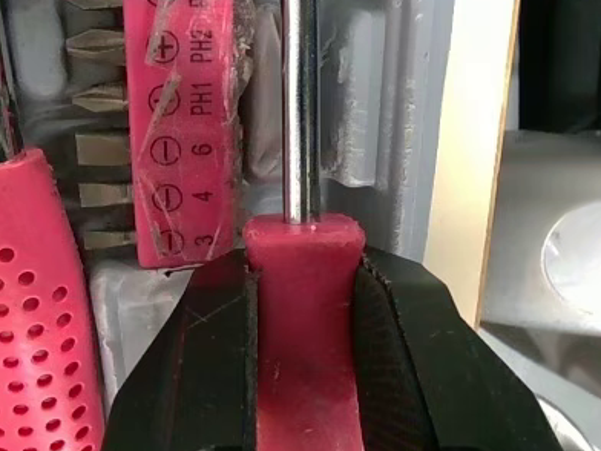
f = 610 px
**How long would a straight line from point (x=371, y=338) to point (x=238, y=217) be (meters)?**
About 0.034 meters.

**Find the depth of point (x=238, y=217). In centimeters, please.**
About 10.3 centimeters.

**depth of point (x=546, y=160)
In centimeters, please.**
About 27.9 centimeters.

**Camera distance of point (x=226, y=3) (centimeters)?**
About 9.0 centimeters.

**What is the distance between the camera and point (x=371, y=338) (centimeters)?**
About 8.2 centimeters.

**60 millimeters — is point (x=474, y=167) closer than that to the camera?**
No.

